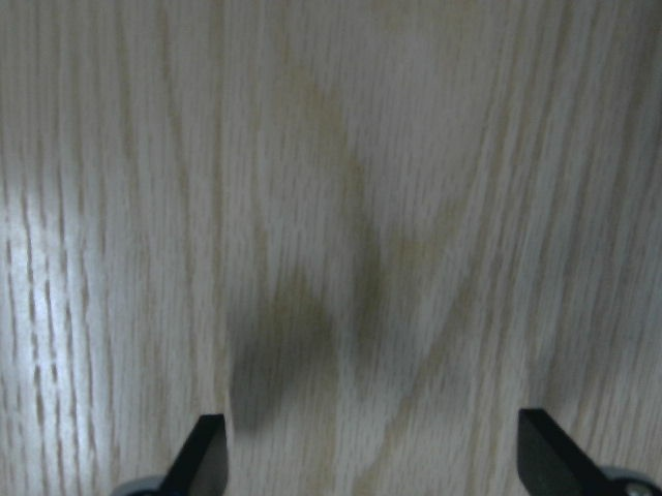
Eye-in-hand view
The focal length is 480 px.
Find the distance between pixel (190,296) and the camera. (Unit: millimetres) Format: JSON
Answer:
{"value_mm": 162}
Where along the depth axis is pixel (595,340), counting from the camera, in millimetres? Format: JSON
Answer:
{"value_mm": 172}
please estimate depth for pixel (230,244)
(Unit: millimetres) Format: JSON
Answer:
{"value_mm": 159}
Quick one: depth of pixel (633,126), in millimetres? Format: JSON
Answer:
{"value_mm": 159}
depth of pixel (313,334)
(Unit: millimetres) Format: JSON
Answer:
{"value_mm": 167}
